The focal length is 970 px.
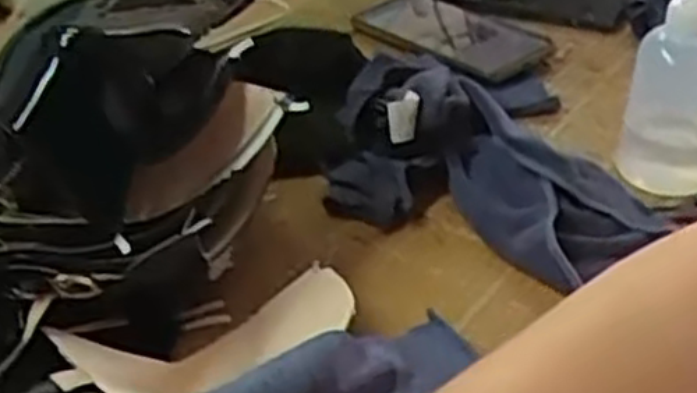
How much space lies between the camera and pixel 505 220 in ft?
1.86

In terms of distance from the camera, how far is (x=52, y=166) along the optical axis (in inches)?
17.88

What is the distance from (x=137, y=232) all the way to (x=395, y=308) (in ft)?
0.47

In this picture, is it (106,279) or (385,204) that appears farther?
(385,204)

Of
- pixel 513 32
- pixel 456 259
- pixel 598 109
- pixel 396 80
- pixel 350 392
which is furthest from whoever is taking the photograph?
pixel 513 32

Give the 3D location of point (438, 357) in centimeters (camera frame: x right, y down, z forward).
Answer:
(4.5, 8.1, 48.5)

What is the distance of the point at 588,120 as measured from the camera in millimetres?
680

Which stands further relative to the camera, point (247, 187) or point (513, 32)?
point (513, 32)

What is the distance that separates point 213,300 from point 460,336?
133 millimetres

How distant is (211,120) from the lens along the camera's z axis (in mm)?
470

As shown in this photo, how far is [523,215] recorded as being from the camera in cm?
56.7

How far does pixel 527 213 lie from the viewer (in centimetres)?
56.7

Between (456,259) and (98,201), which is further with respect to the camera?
(456,259)

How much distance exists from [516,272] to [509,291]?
0.02 meters

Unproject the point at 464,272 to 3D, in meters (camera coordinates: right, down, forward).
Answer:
(0.065, 0.042, 0.540)

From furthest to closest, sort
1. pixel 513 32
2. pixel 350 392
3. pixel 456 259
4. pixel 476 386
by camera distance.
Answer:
pixel 513 32
pixel 456 259
pixel 350 392
pixel 476 386

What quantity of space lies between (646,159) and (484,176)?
11.3 centimetres

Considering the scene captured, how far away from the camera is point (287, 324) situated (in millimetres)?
495

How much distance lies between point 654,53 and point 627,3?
0.793 feet

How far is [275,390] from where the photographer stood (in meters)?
0.43

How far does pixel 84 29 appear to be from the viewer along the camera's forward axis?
0.44 metres

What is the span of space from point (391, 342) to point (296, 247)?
103mm

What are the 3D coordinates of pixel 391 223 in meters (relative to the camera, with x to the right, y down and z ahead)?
(0.026, 0.017, 0.589)
